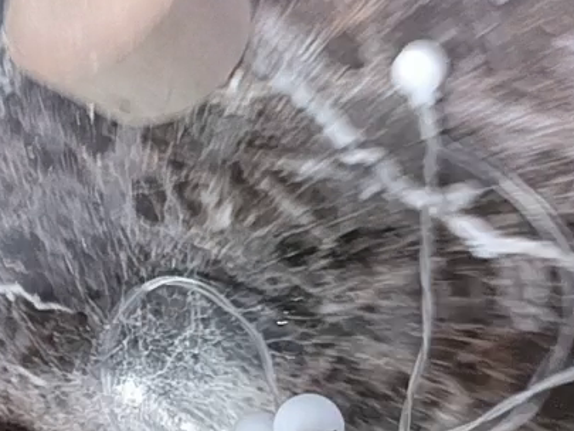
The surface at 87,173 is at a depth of 178 millimetres.
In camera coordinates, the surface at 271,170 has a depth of 157 millimetres.
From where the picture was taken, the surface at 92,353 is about 168 millimetres away.
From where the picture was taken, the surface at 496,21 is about 142 millimetres away.
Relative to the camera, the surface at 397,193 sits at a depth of 145 millimetres.
